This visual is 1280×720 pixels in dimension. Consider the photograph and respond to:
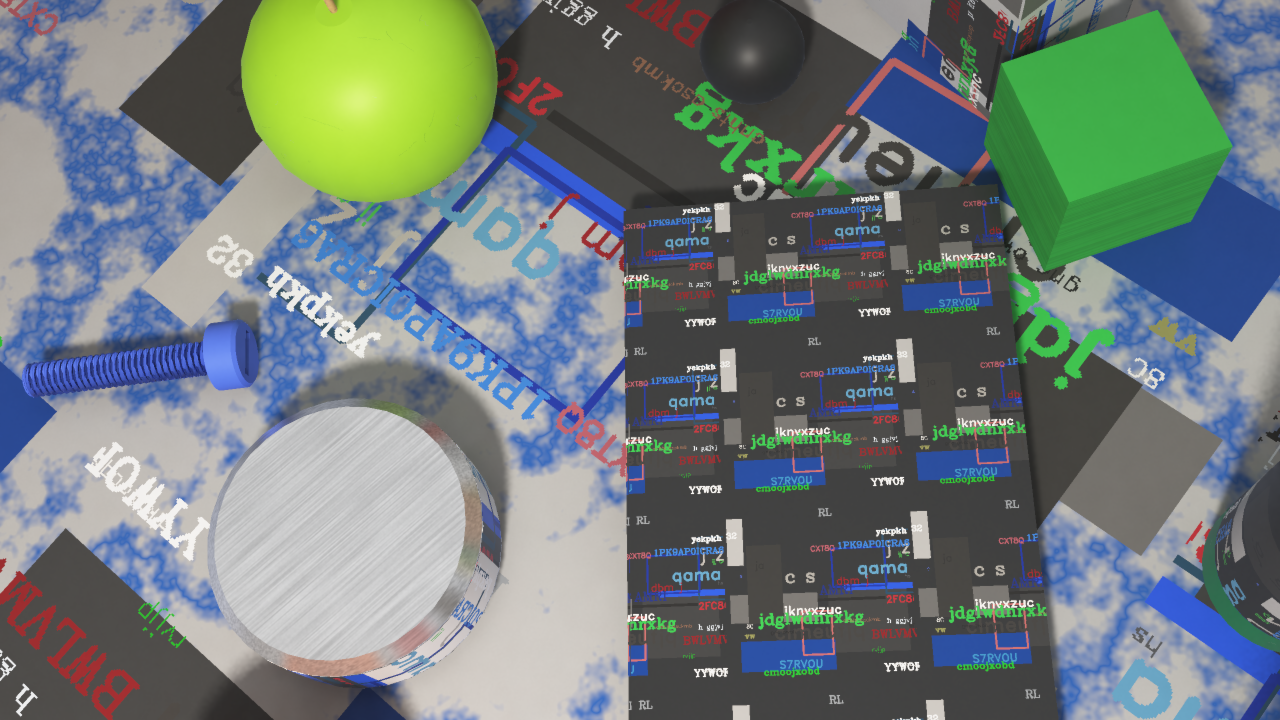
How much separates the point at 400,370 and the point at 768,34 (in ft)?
0.541

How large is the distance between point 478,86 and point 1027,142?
6.79 inches

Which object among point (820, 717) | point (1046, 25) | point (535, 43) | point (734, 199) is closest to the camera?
point (820, 717)

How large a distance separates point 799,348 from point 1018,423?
7.0 centimetres

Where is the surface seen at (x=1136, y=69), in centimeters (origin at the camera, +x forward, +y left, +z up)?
(41.9, -14.8, 8.7)

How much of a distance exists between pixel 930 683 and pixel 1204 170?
0.565 feet

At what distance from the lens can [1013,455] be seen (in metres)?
0.419

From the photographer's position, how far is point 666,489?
0.429 metres

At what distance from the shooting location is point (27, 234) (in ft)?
1.664

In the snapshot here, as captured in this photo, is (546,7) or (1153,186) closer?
(1153,186)

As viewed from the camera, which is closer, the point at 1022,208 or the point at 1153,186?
the point at 1153,186

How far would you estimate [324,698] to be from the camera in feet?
1.428

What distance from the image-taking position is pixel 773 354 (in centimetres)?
44.0

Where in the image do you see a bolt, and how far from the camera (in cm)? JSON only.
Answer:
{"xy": [208, 357], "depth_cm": 45.6}

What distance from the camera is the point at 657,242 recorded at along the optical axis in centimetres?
45.8

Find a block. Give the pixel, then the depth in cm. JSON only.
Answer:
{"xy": [1103, 140], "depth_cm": 41.3}

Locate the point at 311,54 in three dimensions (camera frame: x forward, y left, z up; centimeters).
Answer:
(42.8, 10.0, 9.3)

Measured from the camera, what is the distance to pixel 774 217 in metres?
0.456

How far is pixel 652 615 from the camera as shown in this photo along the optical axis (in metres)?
0.416
